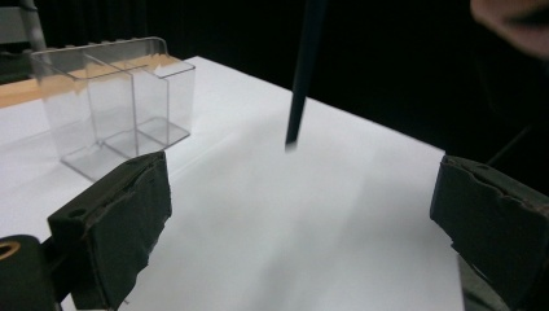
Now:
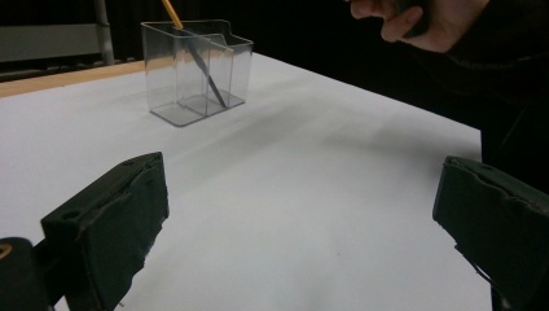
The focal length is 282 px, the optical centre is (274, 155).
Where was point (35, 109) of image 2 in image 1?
out of view
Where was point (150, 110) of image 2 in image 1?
[61, 159]
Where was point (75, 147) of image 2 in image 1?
out of view
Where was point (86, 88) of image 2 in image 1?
out of view
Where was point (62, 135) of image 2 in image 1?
out of view
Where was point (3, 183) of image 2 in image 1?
out of view
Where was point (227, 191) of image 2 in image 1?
[160, 285]
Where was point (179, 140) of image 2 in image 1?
hidden
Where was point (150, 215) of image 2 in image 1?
on the gripper
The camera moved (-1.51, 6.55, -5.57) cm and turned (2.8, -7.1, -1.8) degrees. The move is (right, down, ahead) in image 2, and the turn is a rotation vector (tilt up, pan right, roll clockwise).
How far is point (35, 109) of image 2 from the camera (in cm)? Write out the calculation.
Match in image 1: out of view, so can't triangulate
Depth by eye ~ 31.0 cm
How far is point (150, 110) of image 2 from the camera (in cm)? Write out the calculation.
Match in image 1: (61, 159)
Lens distortion: small
Corrected for the turn = (61, 159) rotated by (-2.8, 7.1, 1.8) degrees = (111, 166)
Disparity in y = 166 - 110 = 56 px
Pixels from centre = 166 - 155 = 11 px
Depth = (focal length * move down - pixels from centre * move ahead) / disparity = (282 * 6.55 - 11 * (-5.57)) / 56 = (1847.1 - (-61.27)) / 56 = 1908.37 / 56 = 34.1 cm
